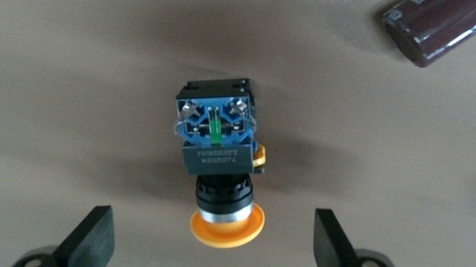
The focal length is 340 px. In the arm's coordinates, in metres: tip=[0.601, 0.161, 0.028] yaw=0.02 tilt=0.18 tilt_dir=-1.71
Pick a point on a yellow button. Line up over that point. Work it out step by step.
Yellow button: at (219, 161)
Where the gripper would land: (216, 214)
Offset right in the picture ≈ 0.003 m
Offset up in the picture ≈ 0.029 m
Picture right, in the arm's axes = (cos(yaw), sin(yaw)) = (cos(0.02), sin(0.02)) = (1.000, 0.020)
Picture up, in the arm's axes = (-sin(yaw), cos(yaw)) = (-0.020, 1.000)
Move = offset right × picture right + offset up × picture up = 0.003 × (1.000, 0.020) + 0.029 × (-0.020, 1.000) = (0.002, 0.029) m
Target = tip + move = (0.601, 0.161) + (0.002, 0.029) = (0.603, 0.190) m
Length of the move = √(0.002² + 0.029²) = 0.029 m
Lined up before moving (within 0.02 m)? 0.029 ≥ 0.02, so no
